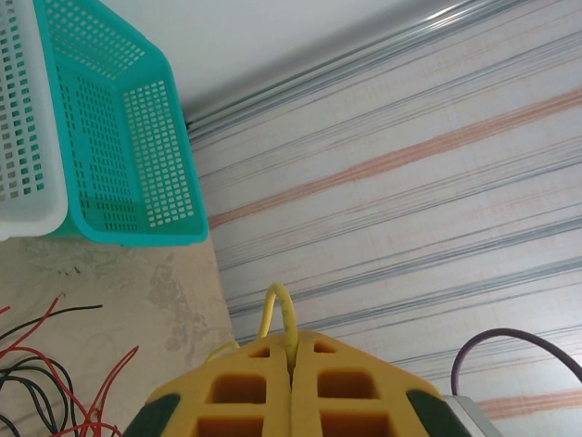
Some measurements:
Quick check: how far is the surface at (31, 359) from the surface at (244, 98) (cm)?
About 69.2 centimeters
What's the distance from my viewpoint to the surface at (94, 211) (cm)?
About 51.7 centimeters
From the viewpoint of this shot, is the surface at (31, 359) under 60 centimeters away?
Yes
